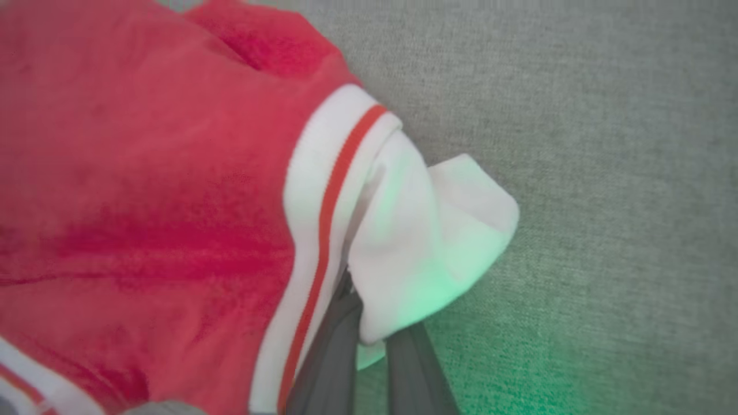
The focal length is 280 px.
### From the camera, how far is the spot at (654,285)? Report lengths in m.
0.087 m, roughly.

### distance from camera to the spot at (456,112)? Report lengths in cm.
It's about 11.1 cm away.

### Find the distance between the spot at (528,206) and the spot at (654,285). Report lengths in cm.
Close to 4.4 cm.

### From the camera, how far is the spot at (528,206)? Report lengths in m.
Close to 0.098 m.

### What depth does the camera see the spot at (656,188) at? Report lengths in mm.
Close to 93 mm.

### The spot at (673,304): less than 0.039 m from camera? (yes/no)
no

